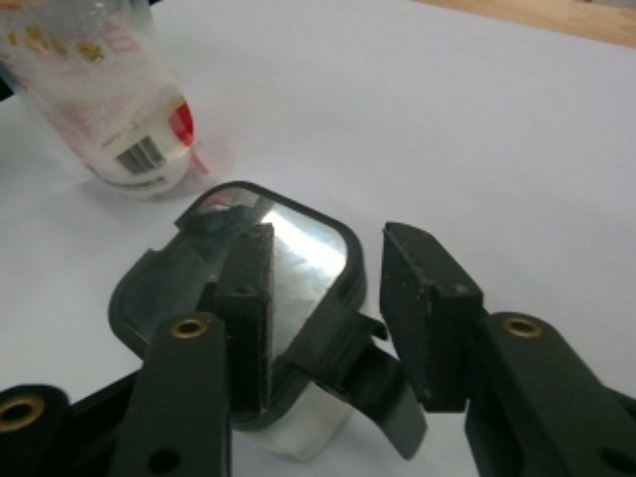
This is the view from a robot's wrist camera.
Give me the depth of the spot at (479, 159). (in millimetres) Just the number. 264
Compared to the spot at (223, 209), how much farther from the lens is the spot at (551, 161)? (in millimetres) Just the number. 87
camera to the black-rimmed lid seen at (299, 233) distance pls
(in millimetres) Just the number. 150
how about the spot at (489, 189), is it farther than 120 millimetres from the camera Yes.
If I drew a straight line from the black-rimmed lid seen at (299, 233) to the spot at (489, 189), how long would it be? (in millimetres) Just the number. 146
Does the gap between the lens and the spot at (358, 120) exceed 410 millimetres? No.
Give me the direct distance from the spot at (515, 221) to the spot at (434, 221). (in millimetres) Just the number. 41
